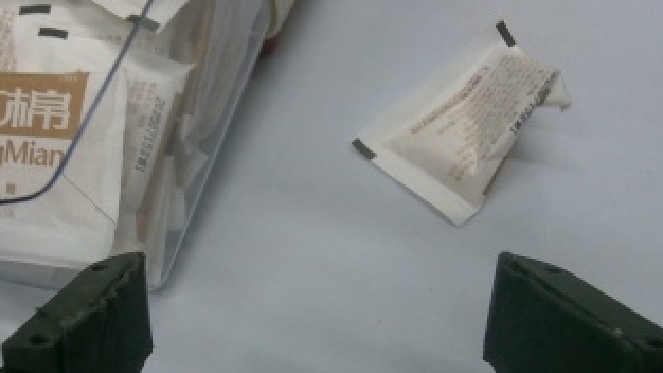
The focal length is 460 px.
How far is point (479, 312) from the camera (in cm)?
12.6
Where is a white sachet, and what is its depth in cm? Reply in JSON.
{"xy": [439, 143], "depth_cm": 15.0}
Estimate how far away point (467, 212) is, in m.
0.143
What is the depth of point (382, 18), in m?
0.205
